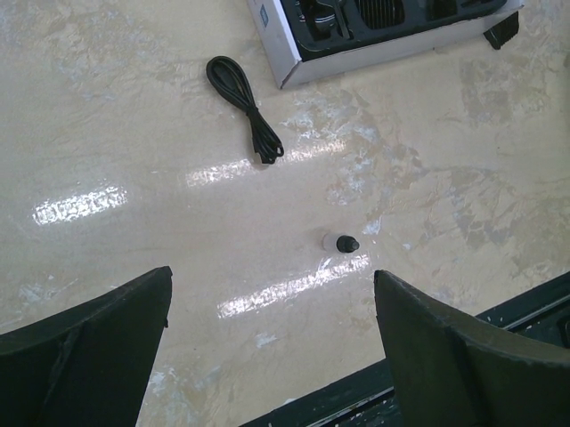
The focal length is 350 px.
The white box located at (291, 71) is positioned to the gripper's right.
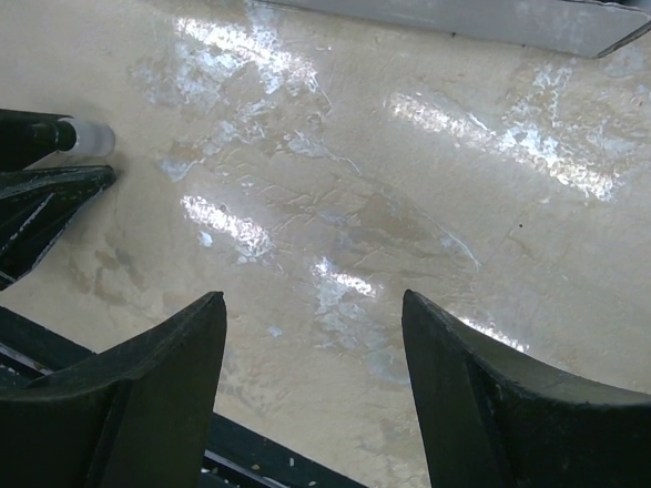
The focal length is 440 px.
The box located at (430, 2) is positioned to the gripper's right.
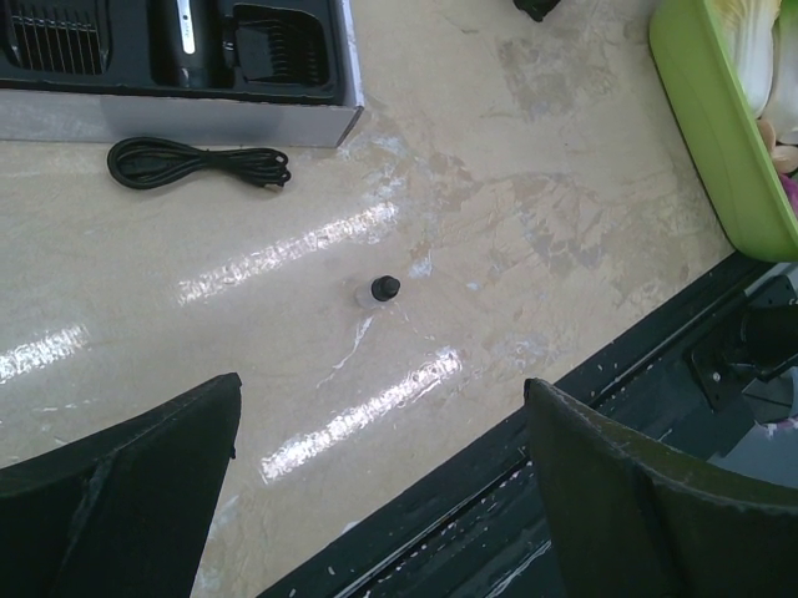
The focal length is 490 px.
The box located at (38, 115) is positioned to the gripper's left.
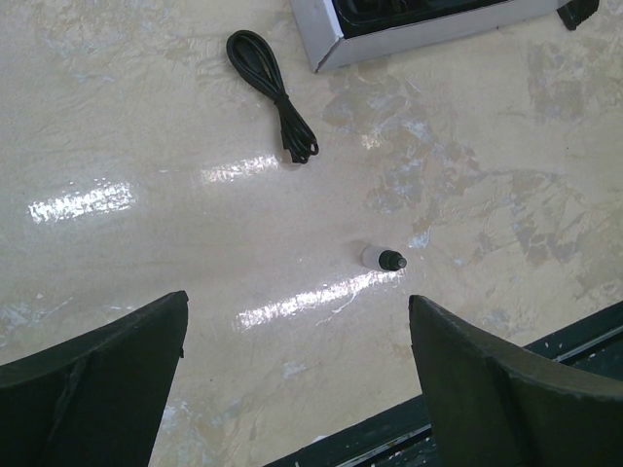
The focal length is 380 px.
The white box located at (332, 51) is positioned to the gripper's right.
